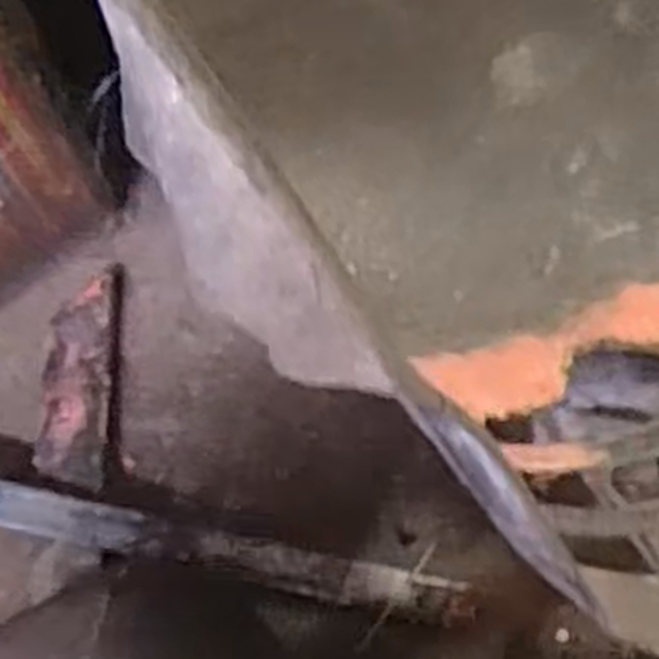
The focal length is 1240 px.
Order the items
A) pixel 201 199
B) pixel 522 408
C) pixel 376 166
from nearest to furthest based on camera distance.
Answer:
pixel 201 199 < pixel 522 408 < pixel 376 166

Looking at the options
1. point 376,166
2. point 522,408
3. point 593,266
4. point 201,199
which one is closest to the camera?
point 201,199

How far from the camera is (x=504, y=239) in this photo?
446 millimetres

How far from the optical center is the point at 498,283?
43.5 cm

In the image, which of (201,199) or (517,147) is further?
(517,147)

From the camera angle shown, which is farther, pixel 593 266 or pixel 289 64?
pixel 289 64

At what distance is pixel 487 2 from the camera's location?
1.621ft

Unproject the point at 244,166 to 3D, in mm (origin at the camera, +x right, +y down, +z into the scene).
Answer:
(-16, -31, 234)

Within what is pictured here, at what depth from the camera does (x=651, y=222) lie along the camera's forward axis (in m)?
0.435

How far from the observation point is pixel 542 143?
46.4cm

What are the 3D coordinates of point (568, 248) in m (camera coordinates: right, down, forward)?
(0.084, -0.028, 0.438)

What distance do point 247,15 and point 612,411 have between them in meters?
0.215

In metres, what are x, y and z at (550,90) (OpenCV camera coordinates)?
(0.084, -0.091, 0.472)

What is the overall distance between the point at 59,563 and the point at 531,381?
0.643 feet

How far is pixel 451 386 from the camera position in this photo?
1.283ft

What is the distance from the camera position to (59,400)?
0.473m

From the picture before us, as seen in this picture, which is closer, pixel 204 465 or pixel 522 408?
pixel 522 408

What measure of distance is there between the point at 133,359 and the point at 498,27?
0.635 feet

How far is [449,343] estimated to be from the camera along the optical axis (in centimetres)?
41.4

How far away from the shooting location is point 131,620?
0.358 meters

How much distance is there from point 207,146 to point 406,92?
0.271 m

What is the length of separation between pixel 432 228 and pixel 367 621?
0.482ft

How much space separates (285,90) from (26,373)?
151 mm
